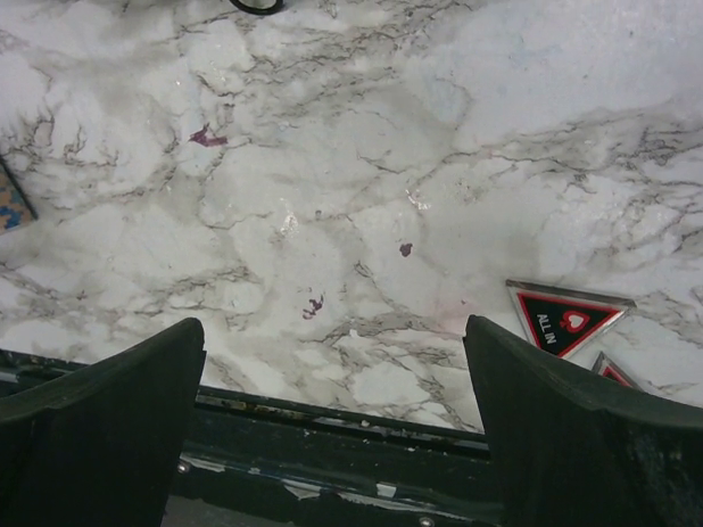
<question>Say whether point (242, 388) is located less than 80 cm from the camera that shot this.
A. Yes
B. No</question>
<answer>A</answer>
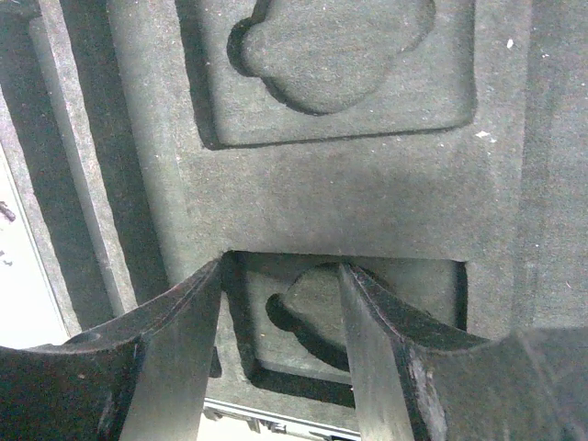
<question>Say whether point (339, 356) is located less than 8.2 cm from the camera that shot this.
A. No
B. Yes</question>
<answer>A</answer>
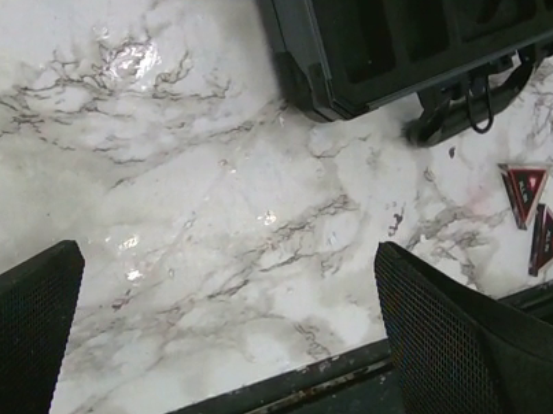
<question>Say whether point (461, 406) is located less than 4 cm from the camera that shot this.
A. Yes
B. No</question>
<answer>B</answer>
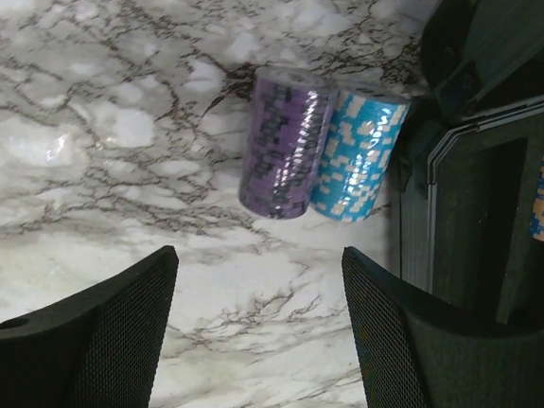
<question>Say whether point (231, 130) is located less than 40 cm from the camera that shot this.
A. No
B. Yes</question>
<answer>B</answer>
